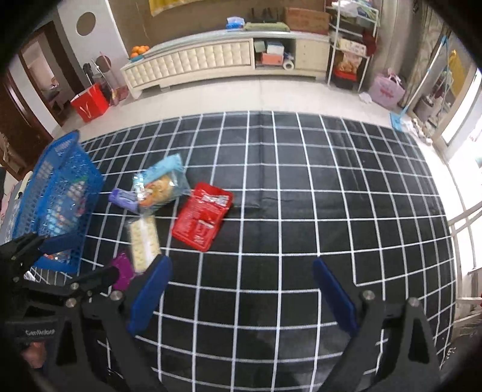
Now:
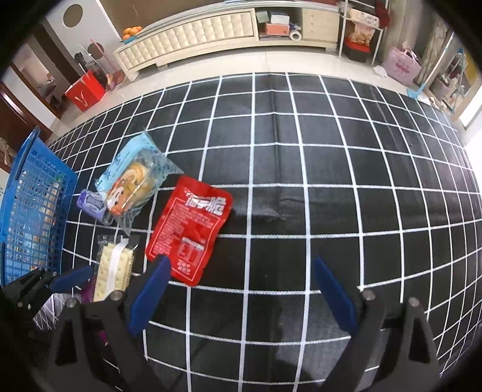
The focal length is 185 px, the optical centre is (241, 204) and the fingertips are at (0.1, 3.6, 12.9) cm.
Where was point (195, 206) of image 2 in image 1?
[208, 200]
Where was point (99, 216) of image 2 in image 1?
[133, 206]
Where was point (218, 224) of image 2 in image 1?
[223, 212]
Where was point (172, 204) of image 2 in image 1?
[192, 199]
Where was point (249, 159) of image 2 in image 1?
[243, 173]
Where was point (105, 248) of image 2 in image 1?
[133, 229]
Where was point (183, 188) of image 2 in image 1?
[200, 190]
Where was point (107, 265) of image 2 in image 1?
[137, 240]
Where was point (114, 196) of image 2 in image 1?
[144, 194]
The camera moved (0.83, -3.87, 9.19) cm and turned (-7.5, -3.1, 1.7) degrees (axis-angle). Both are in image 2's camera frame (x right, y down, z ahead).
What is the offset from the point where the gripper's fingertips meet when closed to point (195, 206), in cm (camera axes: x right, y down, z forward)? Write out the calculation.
Same point in image 1: (208, 200)
Lens distortion: small
Without the rotation = (208, 200) rotated by (7.5, 3.1, -1.7) degrees = (217, 177)
Shift in y = 177 − 206 = -29 px
Pixels from centre = 177 − 204 = -27 px
Depth = (focal length × move down − pixels from centre × move ahead) / shift = (185 × (-3.87) − (-27) × 9.19) / (-29) = (-715.95 − (-248.13)) / (-29) = -467.82 / (-29) = 16.1 cm
Right of the camera = (x − centre x) × depth / focal length = (195 − 241) × 16.1 / 185 = -4.0 cm
Down from the camera = (y − centre y) × depth / focal length = (206 − 204) × 16.1 / 185 = 0.2 cm
Offset = (right, down, depth) − fingertips = (-4.0, 0.2, 16.1) − (0.1, 3.6, 12.9) = (-4.1, -3.4, 3.2) cm
If I closed now, would that point be between the fingertips? no
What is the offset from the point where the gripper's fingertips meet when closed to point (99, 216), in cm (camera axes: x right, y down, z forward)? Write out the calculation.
Same point in image 1: (133, 206)
Lens distortion: too large to triangulate
Depth ≈ 16.4 cm
Right of the camera ≈ -16.1 cm
Down from the camera ≈ 1.3 cm
Offset = (right, down, depth) − fingertips = (-16.1, 1.3, 16.4) − (0.1, 3.6, 12.9) = (-16.2, -2.3, 3.5) cm
If I closed now, would that point be between the fingertips? no
